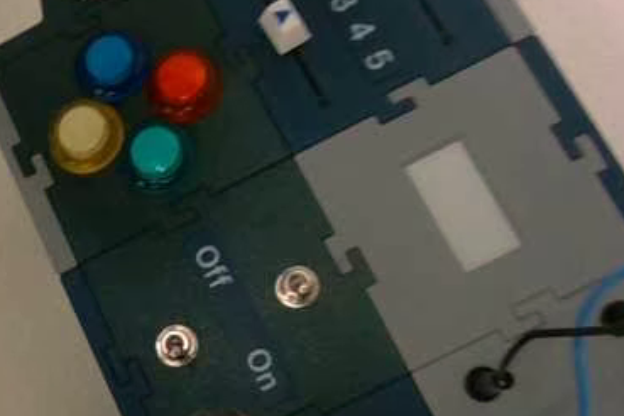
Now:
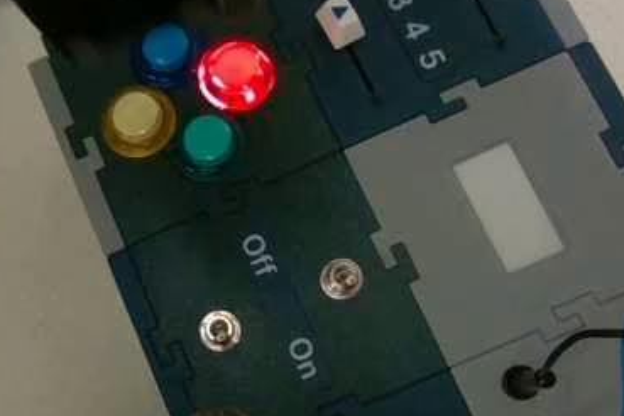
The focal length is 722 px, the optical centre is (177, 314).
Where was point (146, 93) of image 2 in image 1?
[92, 107]
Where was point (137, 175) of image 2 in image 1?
[87, 190]
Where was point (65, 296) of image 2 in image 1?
[27, 316]
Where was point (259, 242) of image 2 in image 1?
[212, 253]
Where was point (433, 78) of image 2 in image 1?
[381, 79]
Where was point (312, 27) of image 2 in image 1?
[255, 33]
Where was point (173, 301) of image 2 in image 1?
[128, 318]
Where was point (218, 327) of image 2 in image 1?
[174, 342]
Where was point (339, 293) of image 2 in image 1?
[295, 301]
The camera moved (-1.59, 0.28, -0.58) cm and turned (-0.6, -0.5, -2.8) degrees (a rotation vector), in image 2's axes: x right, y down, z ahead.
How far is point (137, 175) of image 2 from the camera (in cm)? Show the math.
In image 1: (87, 190)
Lens distortion: small
With the camera's turn undone = (87, 190) rotated by (0.6, 0.5, 2.8) degrees = (100, 178)
Shift in x = 100 - 137 = -37 px
Pixels from centre = 100 - 177 = -77 px
Depth = (focal length · move right - pixels from centre · move ahead) / shift = (722 · (-1.59) - (-77) · (-0.58)) / (-37) = (-1147.98 - 44.66) / (-37) = -1192.64 / (-37) = 32.2 cm
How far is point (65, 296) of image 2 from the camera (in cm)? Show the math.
In image 1: (27, 316)
Lens distortion: small
With the camera's turn undone = (27, 316) rotated by (0.6, 0.5, 2.8) degrees = (34, 301)
Shift in x = 34 - 65 = -31 px
Pixels from centre = 34 - 177 = -143 px
Depth = (focal length · move right - pixels from centre · move ahead) / shift = (722 · (-1.59) - (-143) · (-0.58)) / (-31) = (-1147.98 - 82.94) / (-31) = -1230.92 / (-31) = 39.7 cm
